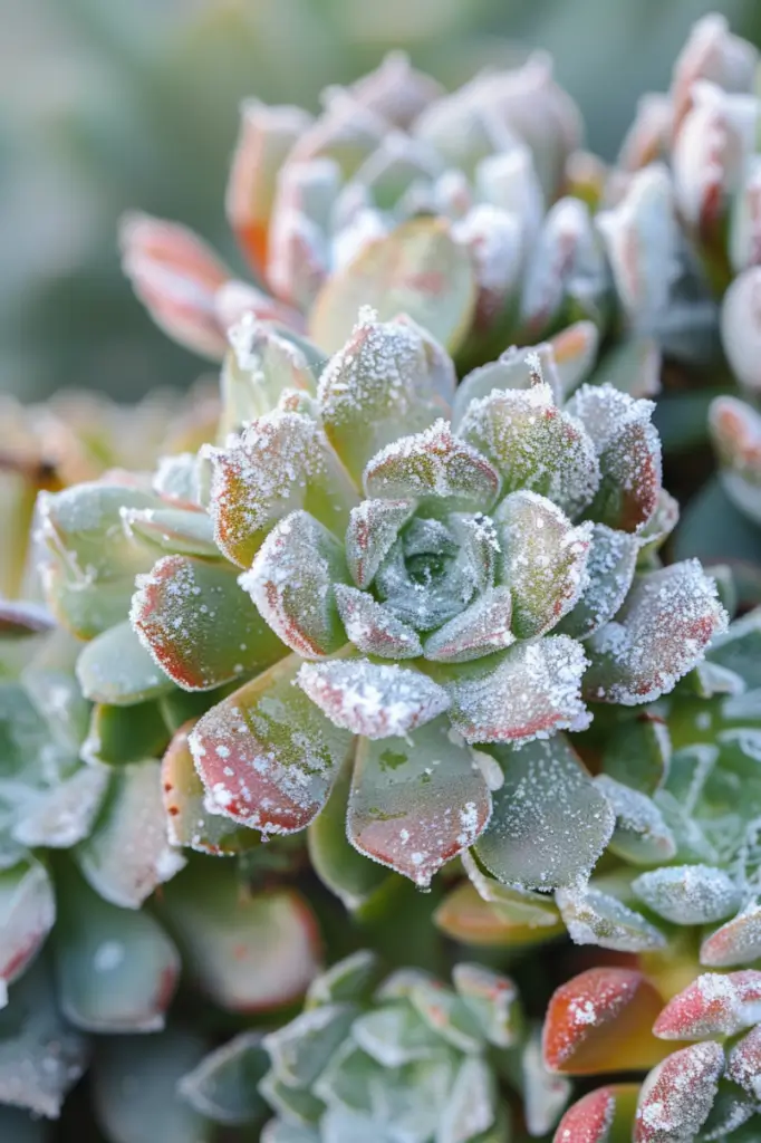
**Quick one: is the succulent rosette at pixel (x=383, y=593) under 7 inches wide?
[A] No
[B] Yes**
B

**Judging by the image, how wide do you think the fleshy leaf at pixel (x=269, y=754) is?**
0.8 inches.

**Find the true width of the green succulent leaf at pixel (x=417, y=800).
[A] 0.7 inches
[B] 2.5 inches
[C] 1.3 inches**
A

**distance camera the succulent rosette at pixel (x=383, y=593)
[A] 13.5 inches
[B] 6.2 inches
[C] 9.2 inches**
C

